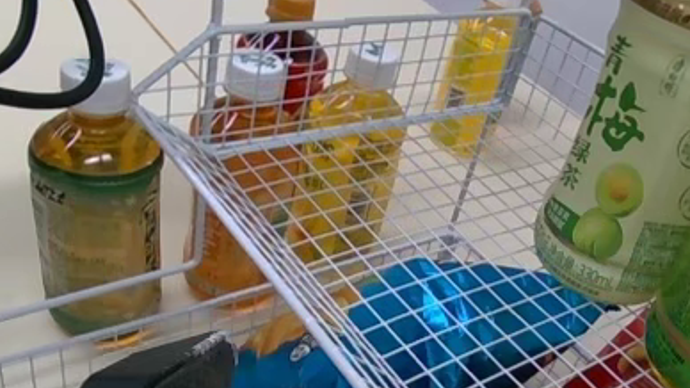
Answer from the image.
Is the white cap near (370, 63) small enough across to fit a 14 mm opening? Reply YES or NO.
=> NO.
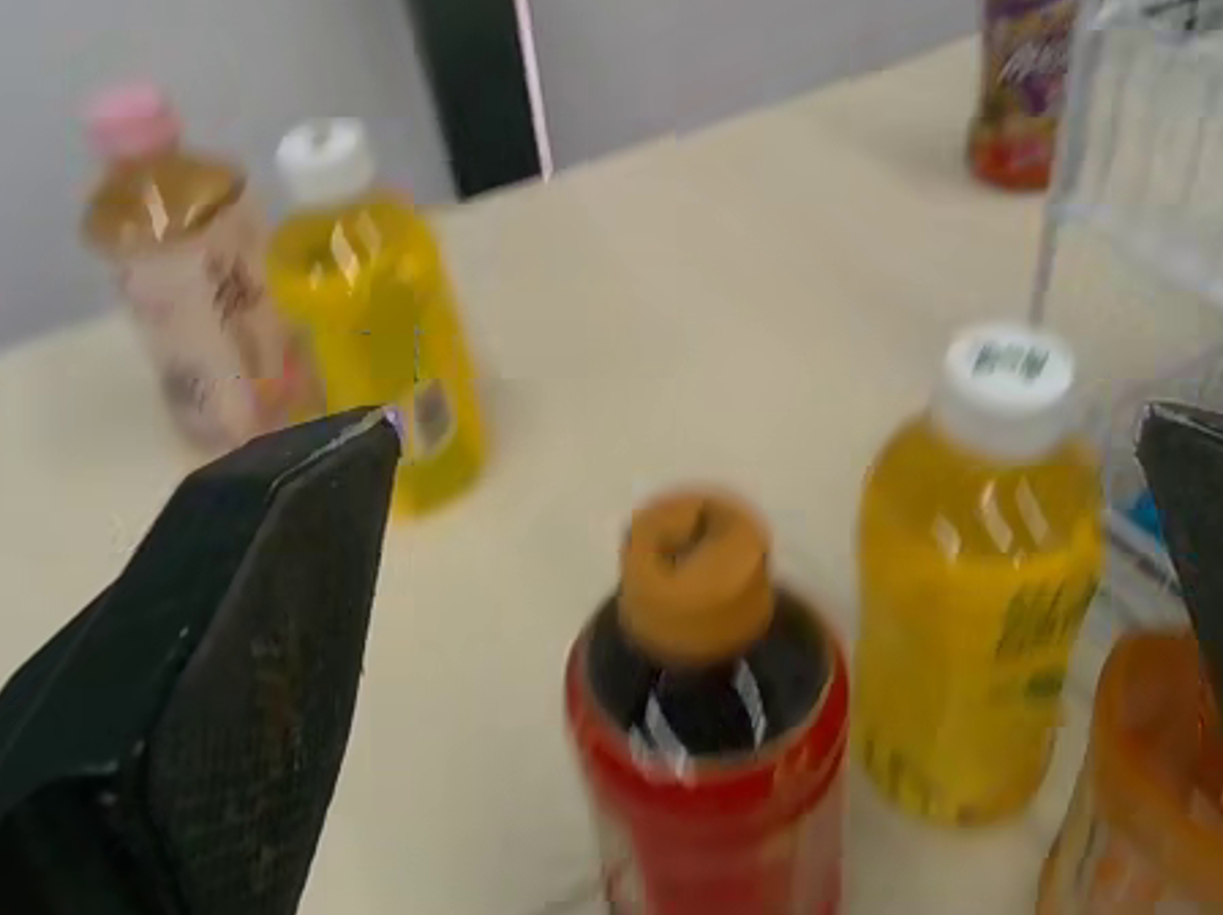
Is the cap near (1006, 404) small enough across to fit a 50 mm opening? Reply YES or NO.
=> YES.
